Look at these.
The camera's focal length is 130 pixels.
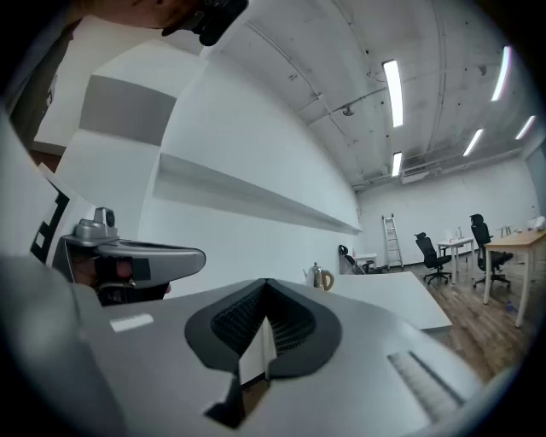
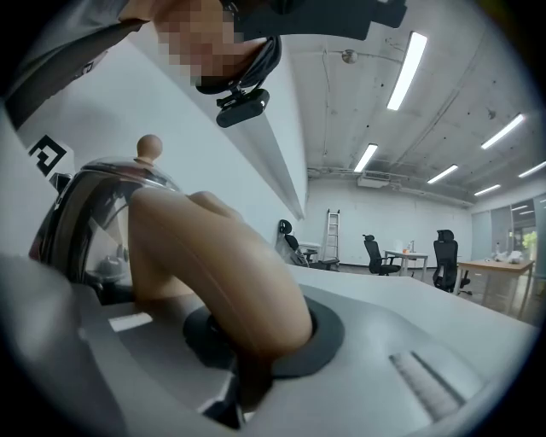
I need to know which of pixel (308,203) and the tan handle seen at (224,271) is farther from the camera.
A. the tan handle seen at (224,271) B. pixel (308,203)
B.
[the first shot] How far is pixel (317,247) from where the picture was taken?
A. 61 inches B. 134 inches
A.
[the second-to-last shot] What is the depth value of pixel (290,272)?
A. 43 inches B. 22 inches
A.
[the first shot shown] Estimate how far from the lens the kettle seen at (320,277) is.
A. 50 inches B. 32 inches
B.
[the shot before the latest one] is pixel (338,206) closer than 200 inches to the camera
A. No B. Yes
B.
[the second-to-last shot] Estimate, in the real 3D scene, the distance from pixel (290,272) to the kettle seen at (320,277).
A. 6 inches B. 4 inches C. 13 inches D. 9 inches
C.
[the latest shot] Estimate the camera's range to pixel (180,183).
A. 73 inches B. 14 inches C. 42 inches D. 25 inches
B.
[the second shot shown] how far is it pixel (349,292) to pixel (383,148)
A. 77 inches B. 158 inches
B.
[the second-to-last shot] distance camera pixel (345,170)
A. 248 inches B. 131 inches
B.
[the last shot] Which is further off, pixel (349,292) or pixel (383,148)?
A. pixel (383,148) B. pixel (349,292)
A.
